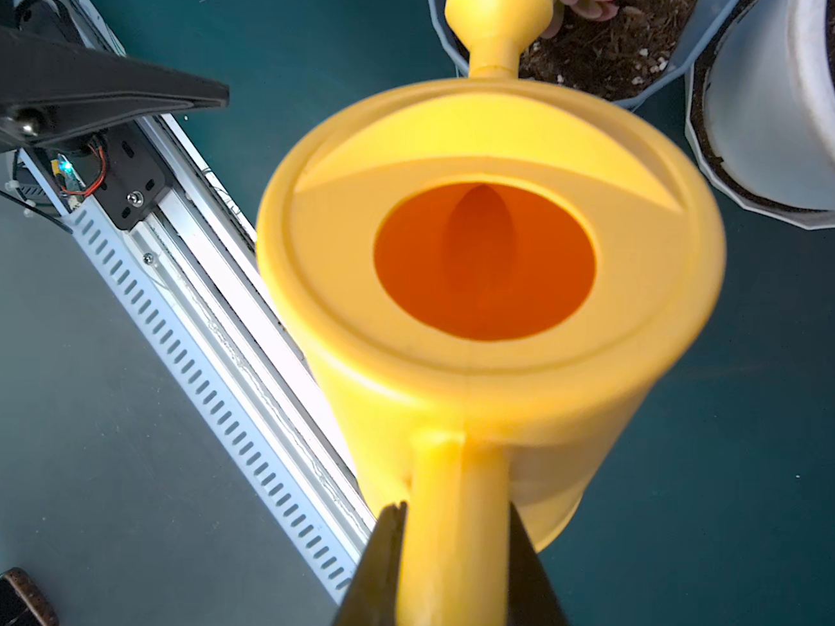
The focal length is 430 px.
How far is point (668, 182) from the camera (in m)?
0.087
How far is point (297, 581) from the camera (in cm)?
40.3
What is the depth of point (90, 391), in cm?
42.5
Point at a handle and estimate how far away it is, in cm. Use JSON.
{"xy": [454, 552], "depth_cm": 5.6}
